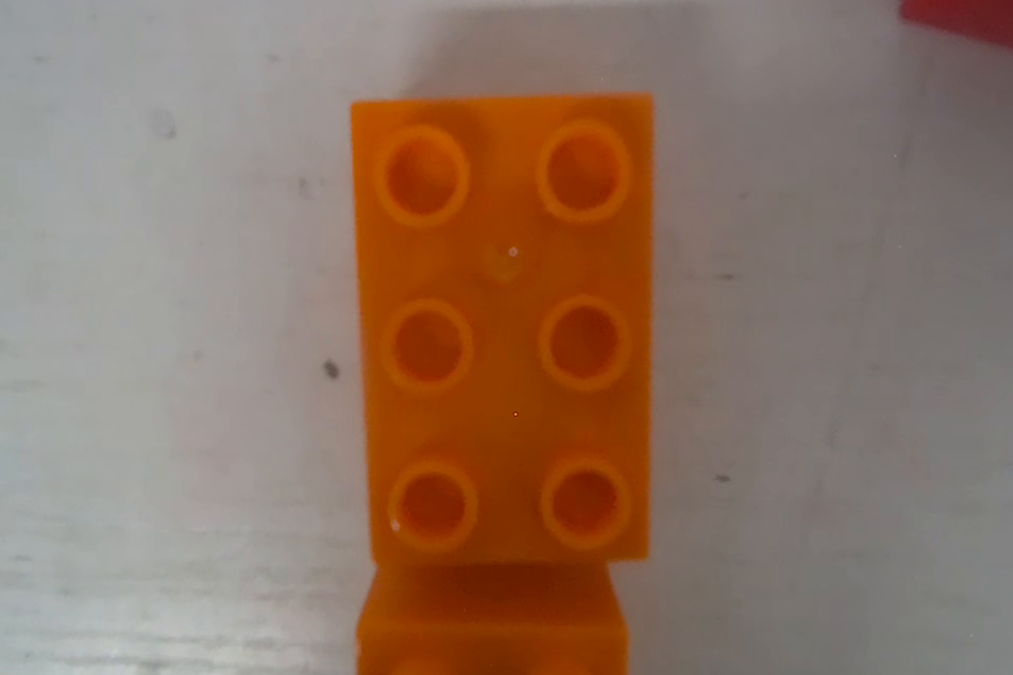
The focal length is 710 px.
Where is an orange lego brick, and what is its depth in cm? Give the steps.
Position in the image: (499, 187)
Edge pixels: (501, 100), (513, 561)
Apparent size = √((513 - 501)² + (561 - 100)²) = 461 px
True size ≈ 4.6 cm
Depth = focal length × true size / apparent size = 710 × 4.6 / 461 = 7.1 cm
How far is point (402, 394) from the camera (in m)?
0.077
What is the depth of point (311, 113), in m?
0.091
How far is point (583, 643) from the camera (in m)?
0.081
